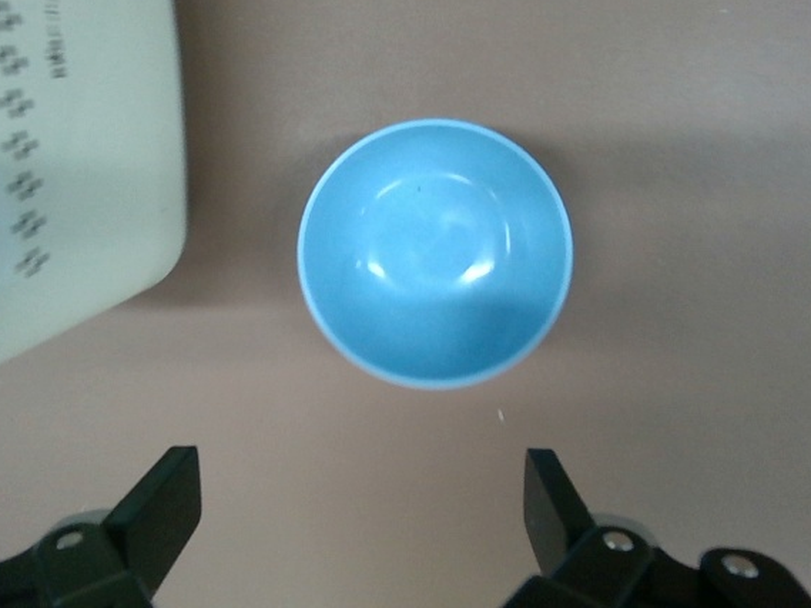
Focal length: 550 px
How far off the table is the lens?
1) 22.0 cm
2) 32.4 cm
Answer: 2
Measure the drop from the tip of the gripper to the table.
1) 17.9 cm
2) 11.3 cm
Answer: 1
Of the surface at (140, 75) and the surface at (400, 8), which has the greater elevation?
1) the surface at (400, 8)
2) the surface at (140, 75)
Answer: 2
